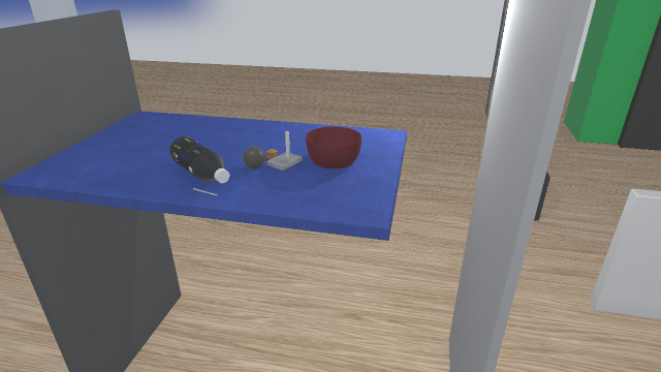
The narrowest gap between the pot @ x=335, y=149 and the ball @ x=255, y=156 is 4in.
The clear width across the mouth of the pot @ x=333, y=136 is 5in.
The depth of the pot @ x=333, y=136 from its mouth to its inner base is 2in.
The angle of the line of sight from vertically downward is 62°.
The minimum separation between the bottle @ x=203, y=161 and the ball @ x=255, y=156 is 2in.
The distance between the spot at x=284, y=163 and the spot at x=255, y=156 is 3in.
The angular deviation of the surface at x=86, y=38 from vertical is 0°.
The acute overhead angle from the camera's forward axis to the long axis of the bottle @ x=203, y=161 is 42°.
